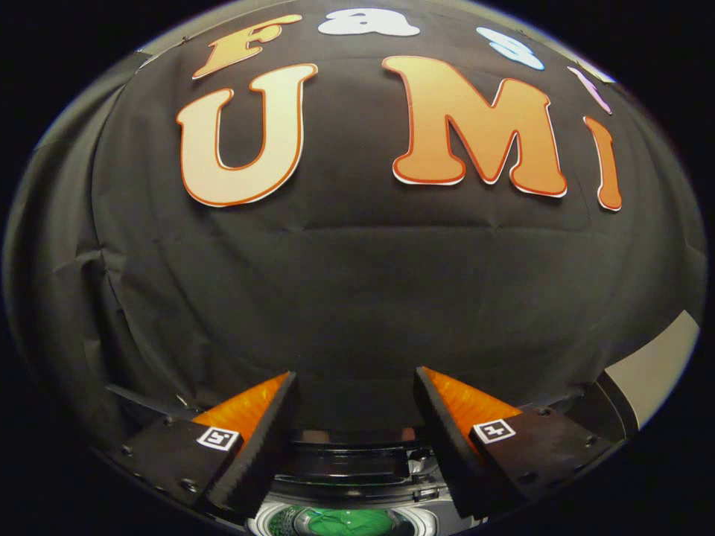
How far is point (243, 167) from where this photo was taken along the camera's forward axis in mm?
358

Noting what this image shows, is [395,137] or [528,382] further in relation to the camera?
[528,382]

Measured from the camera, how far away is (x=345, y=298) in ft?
1.397

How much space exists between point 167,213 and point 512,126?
0.708 meters

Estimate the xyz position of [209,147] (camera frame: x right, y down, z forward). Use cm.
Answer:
(-27.7, -26.7, 34.5)

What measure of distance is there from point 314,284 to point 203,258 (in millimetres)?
244

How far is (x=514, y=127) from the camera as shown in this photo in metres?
0.292

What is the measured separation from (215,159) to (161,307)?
0.428m

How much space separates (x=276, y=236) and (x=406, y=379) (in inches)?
17.04

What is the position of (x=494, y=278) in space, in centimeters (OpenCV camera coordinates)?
(24.9, 1.8, 39.3)

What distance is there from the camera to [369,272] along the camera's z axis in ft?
1.335

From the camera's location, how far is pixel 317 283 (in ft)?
1.378

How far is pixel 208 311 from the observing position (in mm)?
469

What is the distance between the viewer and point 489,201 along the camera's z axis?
1.145 ft

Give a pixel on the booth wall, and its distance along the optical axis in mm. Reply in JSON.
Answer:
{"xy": [348, 298], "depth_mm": 426}

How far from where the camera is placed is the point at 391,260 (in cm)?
39.7

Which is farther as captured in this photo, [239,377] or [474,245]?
[239,377]

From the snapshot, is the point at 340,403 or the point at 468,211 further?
the point at 340,403
